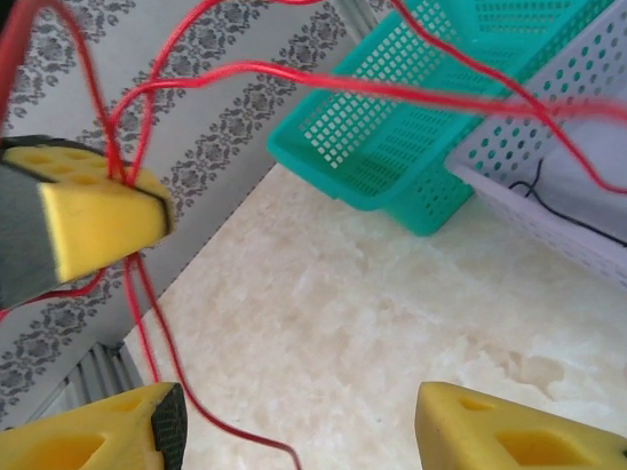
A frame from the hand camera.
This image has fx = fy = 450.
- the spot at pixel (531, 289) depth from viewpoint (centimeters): 37.0
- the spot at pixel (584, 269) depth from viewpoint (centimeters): 35.7
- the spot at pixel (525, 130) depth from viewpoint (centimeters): 40.5
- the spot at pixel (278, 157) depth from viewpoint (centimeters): 53.2
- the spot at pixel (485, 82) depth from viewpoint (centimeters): 55.4
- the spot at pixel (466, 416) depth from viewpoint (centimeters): 7.5
